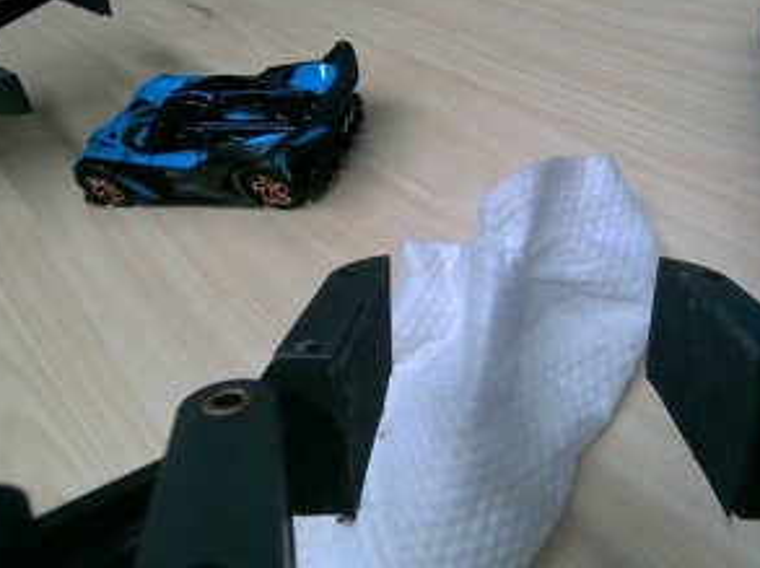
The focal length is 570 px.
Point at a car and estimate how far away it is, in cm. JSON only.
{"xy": [216, 138], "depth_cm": 23.1}
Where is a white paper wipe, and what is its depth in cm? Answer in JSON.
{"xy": [522, 304], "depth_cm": 16.6}
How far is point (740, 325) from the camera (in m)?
0.07
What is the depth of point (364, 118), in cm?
25.9
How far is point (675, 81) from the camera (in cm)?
22.5
